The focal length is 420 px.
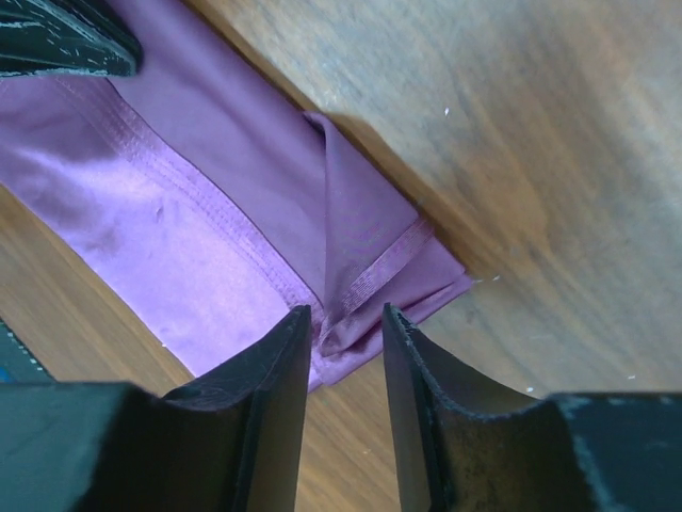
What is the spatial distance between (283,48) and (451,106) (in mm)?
71

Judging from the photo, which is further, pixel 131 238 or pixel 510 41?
pixel 131 238

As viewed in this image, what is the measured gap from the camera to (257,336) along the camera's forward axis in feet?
0.75

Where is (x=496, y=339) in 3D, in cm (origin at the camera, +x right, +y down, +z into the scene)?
(6.1, 3.2, 17.5)

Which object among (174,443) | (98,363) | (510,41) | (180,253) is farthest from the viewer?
(98,363)

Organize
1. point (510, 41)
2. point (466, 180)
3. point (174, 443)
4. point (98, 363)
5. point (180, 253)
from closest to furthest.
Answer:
point (174, 443)
point (510, 41)
point (466, 180)
point (180, 253)
point (98, 363)

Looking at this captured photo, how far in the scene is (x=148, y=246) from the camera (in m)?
0.23

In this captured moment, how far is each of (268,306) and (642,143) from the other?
0.565 feet

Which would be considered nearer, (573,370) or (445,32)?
(445,32)

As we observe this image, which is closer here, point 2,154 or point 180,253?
point 180,253

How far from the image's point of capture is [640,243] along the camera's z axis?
0.14 meters

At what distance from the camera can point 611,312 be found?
15.2 cm

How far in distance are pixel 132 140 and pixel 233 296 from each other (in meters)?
0.09

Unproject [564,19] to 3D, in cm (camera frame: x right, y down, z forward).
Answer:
(6.5, -7.4, 12.6)

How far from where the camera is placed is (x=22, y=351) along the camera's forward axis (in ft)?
1.18

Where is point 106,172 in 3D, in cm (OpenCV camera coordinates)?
(-13.2, -4.9, 22.5)

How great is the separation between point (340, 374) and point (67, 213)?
194mm

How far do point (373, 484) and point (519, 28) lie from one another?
0.764 feet

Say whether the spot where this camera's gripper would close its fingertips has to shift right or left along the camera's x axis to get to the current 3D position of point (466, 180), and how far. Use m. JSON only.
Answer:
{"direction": "right", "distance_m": 0.045}

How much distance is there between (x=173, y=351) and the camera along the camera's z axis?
26.3 cm

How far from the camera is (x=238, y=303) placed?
22.5 cm

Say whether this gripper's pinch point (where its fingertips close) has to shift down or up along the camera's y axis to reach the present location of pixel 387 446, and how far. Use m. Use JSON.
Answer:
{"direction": "down", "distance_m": 0.081}

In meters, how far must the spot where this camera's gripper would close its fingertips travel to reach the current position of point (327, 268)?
0.02

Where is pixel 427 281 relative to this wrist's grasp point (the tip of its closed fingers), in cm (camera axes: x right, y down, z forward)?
(3.1, -1.1, 1.0)

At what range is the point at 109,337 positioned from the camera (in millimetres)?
297

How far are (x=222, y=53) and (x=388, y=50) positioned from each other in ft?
0.23

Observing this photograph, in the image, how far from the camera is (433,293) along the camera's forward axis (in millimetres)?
161
